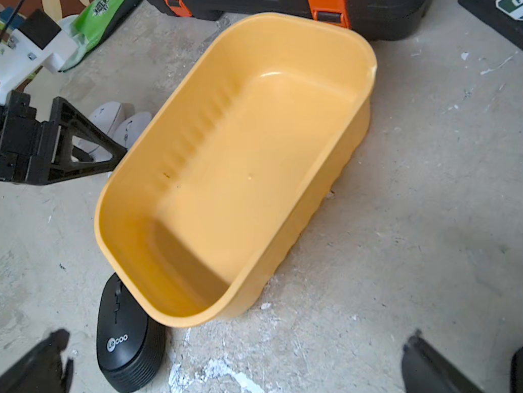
1. Would you say the yellow bin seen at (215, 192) is less than 10 cm from the gripper's fingertips? True or false?
False.
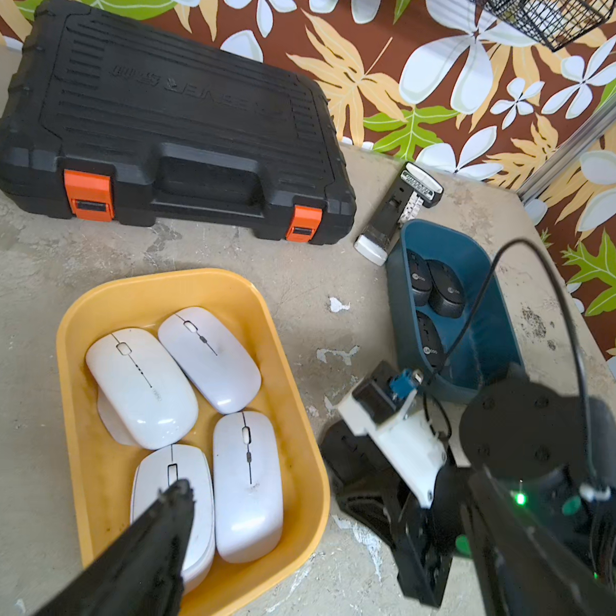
2. Would you say the white mice seen at (199, 343) is less than 70 cm from the gripper's fingertips? True or false?
True.
